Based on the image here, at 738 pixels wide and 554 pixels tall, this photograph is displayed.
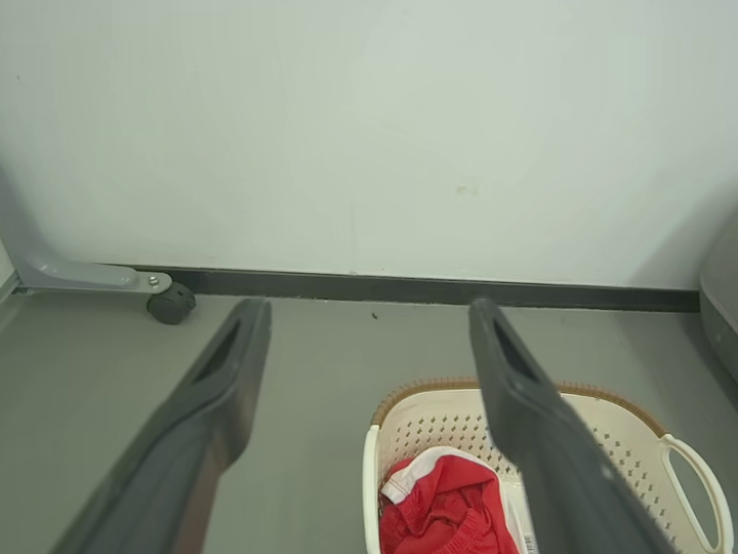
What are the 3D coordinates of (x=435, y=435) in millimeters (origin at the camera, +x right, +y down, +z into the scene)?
(70, 167, 518)

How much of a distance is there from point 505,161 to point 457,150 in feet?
0.221

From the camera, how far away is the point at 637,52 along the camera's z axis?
57.3 cm

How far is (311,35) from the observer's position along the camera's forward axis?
556mm

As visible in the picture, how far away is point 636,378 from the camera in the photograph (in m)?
0.703

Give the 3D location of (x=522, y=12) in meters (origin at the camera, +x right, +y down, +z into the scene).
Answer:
(0.168, -0.289, 0.547)

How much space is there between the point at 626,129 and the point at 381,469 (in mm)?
512

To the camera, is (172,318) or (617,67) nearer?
(617,67)

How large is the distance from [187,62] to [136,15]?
6.6 cm

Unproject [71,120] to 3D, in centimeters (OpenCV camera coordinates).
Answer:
(-36.5, -19.2, 60.3)

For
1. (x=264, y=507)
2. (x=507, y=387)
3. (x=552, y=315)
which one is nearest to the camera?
(x=507, y=387)

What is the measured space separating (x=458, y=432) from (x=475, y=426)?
19mm

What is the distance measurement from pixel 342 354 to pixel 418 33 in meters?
0.415

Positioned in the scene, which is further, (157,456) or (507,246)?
(507,246)

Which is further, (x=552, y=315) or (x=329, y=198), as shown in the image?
(x=552, y=315)

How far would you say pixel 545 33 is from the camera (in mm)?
560

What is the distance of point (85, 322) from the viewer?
703 millimetres

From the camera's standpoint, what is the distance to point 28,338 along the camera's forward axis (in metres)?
0.671

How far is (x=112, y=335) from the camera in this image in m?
0.689

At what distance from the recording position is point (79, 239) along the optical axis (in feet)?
2.318

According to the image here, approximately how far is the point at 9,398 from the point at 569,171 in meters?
0.774

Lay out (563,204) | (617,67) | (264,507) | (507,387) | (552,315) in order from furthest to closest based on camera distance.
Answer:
(552,315), (563,204), (617,67), (264,507), (507,387)

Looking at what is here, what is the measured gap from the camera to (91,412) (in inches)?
23.20
